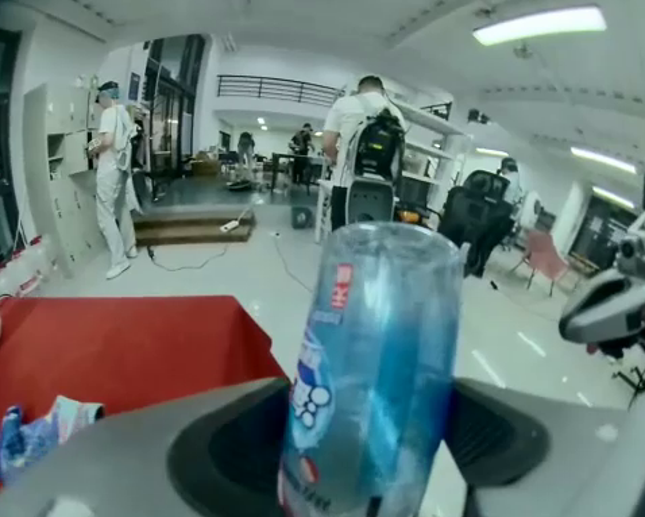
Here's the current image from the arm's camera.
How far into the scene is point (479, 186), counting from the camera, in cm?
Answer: Around 102.7 centimetres.
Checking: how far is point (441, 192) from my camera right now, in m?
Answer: Around 2.883 metres.
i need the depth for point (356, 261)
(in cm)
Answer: Around 6.6 centimetres.
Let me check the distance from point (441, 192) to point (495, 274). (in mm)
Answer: Around 1568 millimetres.
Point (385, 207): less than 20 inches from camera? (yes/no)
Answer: No.
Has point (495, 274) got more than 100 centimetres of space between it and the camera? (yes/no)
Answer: Yes.
